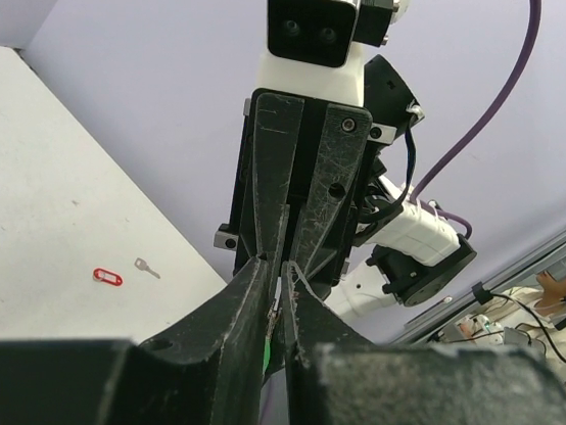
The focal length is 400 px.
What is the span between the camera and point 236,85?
81.4cm

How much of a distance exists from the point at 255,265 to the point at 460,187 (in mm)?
721

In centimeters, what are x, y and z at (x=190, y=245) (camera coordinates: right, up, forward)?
(-20.0, -7.2, 87.0)

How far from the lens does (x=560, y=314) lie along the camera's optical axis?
0.61 metres

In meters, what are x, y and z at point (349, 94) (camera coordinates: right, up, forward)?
(0.035, 0.062, 0.210)

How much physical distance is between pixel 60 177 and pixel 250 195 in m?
0.63

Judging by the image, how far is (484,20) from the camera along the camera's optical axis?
2.271 ft

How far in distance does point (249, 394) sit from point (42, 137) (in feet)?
2.58

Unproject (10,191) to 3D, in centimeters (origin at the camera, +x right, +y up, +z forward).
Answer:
(-41.0, 3.1, 60.4)

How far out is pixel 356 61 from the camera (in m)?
0.21

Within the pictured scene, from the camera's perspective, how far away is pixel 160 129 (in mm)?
871

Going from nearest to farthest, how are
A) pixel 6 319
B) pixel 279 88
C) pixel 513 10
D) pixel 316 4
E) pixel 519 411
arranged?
pixel 519 411 → pixel 316 4 → pixel 279 88 → pixel 6 319 → pixel 513 10

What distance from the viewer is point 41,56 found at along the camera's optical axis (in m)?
0.90

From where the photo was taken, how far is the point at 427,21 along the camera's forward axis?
713 mm

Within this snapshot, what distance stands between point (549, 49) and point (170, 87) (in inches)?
28.01

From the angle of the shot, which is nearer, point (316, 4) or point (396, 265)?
point (316, 4)

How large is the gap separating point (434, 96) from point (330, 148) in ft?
2.06

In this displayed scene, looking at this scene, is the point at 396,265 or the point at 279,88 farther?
the point at 396,265

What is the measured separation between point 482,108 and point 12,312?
0.80m

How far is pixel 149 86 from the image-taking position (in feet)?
2.80

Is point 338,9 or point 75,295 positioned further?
point 75,295

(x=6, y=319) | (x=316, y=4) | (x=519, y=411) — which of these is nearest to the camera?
(x=519, y=411)

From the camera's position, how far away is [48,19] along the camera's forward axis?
2.859ft
